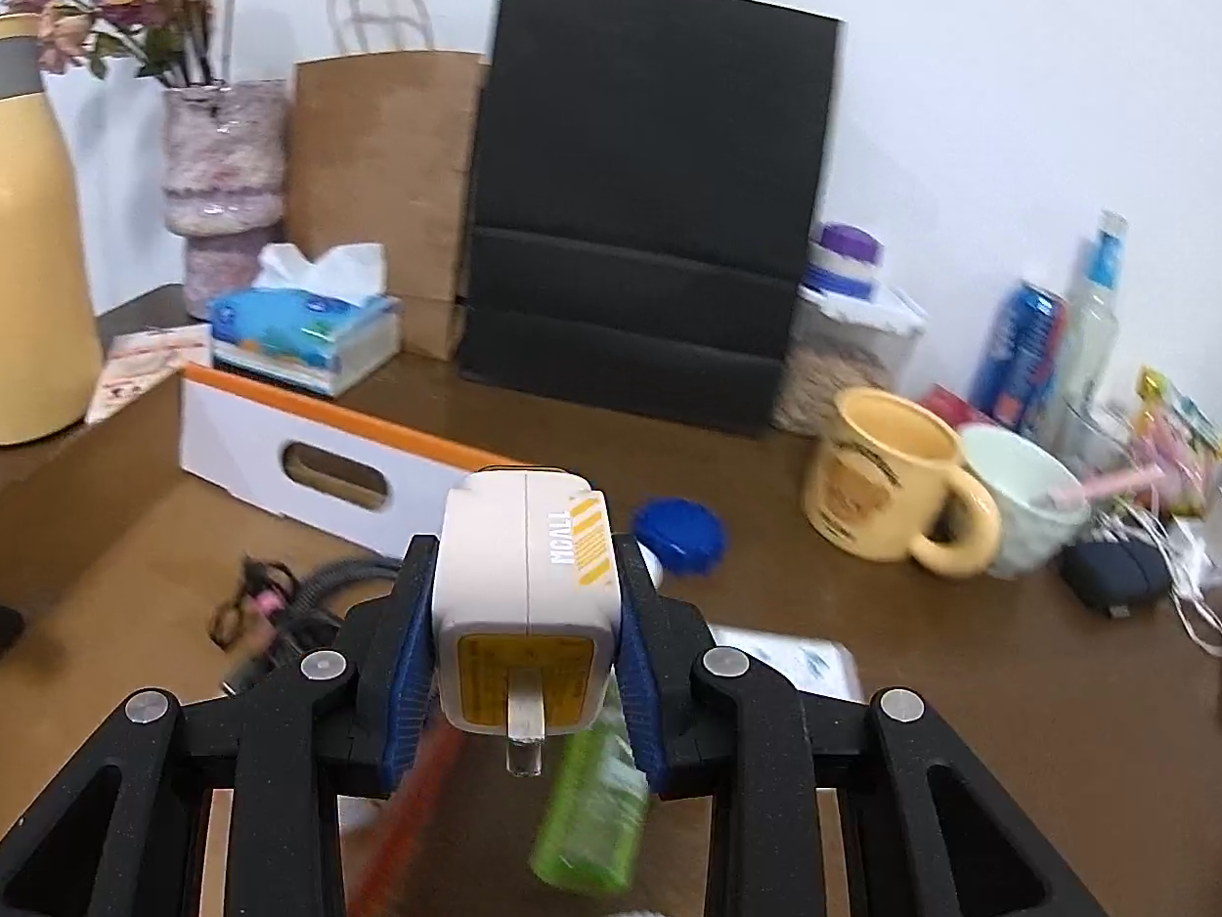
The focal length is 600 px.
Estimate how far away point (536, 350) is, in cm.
46.3
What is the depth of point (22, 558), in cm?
20.6
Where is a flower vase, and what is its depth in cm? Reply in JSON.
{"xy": [225, 180], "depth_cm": 47.9}
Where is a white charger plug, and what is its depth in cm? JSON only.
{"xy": [522, 590], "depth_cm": 9.6}
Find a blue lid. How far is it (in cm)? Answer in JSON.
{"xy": [680, 535], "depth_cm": 31.1}
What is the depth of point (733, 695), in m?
0.067
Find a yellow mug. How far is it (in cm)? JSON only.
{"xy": [885, 493], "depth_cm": 30.3}
